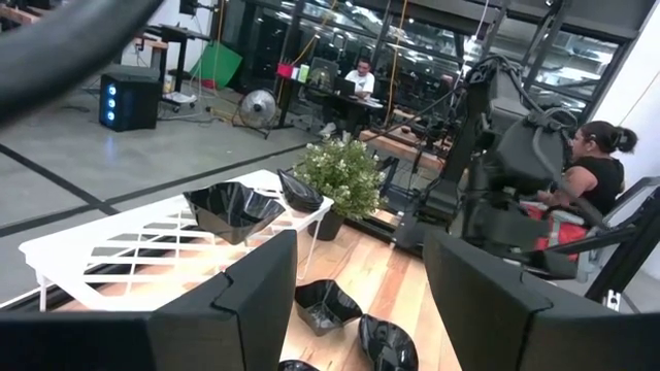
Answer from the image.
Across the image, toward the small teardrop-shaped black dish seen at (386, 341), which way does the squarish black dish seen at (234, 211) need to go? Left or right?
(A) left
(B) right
(B) right
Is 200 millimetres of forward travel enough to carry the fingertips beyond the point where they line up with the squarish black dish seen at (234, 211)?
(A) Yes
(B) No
(B) No
